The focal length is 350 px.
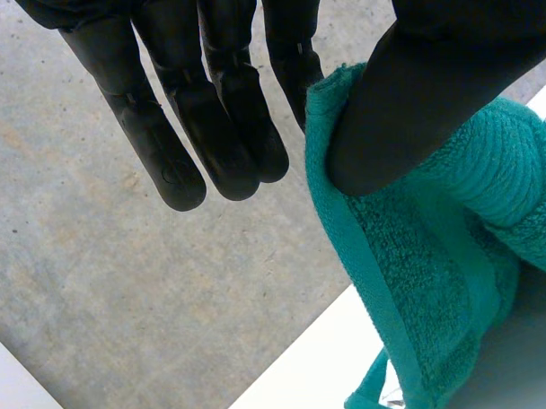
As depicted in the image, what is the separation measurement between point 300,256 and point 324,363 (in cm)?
21.5

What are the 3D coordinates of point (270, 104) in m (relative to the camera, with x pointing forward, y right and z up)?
(0.678, -0.004, 0.193)

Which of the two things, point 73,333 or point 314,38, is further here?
point 314,38

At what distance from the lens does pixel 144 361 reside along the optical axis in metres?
0.60

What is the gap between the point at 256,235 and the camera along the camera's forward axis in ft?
2.13

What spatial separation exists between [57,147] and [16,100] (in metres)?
0.11

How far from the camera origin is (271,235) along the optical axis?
655mm

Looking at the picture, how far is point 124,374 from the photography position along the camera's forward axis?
0.59m

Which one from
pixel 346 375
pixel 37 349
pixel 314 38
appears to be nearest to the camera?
pixel 346 375

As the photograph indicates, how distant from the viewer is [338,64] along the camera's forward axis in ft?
2.32

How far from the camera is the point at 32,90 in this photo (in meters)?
0.62

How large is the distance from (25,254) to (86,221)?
0.11m

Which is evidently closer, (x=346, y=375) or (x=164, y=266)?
(x=346, y=375)

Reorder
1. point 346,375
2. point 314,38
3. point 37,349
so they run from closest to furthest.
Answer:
point 346,375 → point 37,349 → point 314,38

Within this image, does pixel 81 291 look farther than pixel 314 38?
No

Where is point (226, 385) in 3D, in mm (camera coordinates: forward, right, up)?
(618, -81, -318)

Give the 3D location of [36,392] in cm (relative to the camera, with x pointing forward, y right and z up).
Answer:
(54.4, -36.5, -29.0)

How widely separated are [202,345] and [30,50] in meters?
0.60

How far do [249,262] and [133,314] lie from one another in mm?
217

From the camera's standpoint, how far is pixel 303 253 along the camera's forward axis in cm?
66.1

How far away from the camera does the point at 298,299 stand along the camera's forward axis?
0.65 metres

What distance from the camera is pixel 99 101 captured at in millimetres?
631

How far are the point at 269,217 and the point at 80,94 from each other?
40.4 centimetres
